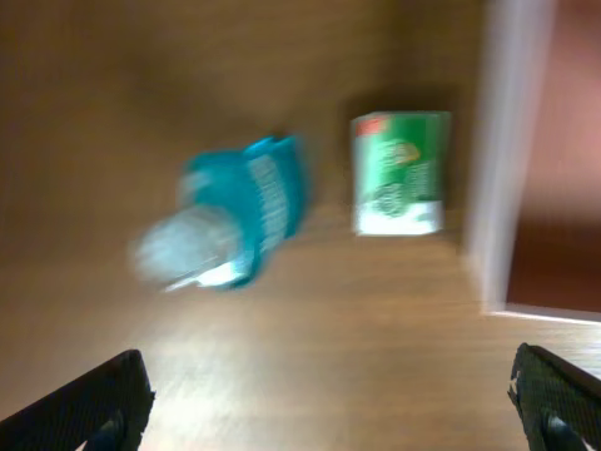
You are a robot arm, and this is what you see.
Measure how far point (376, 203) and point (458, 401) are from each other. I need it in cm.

About 20.3 cm.

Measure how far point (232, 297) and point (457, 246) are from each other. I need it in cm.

About 20.5 cm.

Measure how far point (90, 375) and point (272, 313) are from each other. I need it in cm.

About 29.8 cm.

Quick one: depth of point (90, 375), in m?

Depth: 0.082 m.

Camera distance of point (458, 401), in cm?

Estimated at 35.3 cm.

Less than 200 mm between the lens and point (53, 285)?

no

